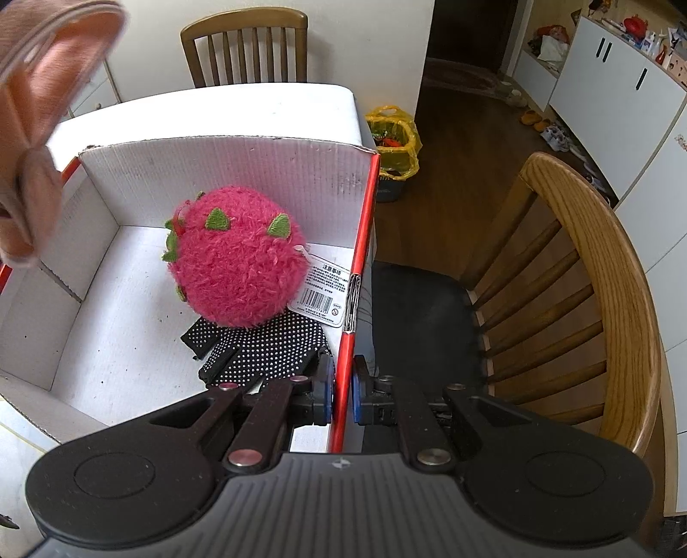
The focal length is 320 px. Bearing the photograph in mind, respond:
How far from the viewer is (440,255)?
1.129m

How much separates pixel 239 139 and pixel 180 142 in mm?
49

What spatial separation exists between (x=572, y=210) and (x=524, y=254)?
12.5 cm

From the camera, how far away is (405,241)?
3.791ft

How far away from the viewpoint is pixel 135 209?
0.258 metres

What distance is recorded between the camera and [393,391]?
8.8 cm

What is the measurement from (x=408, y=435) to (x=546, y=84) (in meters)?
2.470

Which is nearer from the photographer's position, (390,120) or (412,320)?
(412,320)

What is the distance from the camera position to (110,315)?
23.6 cm

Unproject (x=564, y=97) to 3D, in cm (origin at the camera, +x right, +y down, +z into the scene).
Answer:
(139.7, -118.7, 140.9)

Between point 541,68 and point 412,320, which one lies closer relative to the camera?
point 412,320

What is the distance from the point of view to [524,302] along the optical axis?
455 millimetres

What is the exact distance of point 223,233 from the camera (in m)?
0.177

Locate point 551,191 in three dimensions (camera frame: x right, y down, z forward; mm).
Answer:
(278, -127, 351)

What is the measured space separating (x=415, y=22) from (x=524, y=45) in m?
1.761

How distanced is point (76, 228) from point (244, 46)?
977 millimetres

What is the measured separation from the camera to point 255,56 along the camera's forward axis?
0.854 meters

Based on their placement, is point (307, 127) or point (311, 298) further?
point (307, 127)

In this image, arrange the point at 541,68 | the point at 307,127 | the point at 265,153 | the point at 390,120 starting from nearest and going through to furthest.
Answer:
the point at 265,153 < the point at 307,127 < the point at 390,120 < the point at 541,68

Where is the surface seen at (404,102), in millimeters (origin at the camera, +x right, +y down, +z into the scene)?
(239, -710, 1090)

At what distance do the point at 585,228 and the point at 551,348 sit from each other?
0.562 feet

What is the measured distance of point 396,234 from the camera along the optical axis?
3.842ft

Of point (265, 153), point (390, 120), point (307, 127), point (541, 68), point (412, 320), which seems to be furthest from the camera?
point (541, 68)
